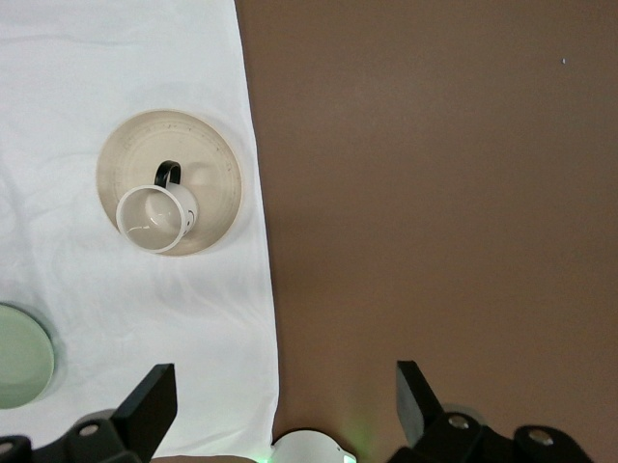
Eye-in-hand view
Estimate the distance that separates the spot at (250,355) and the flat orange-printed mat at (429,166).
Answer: not in view
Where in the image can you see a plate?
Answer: (213,175)
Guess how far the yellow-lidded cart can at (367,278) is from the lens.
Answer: no yellow-lidded cart can visible
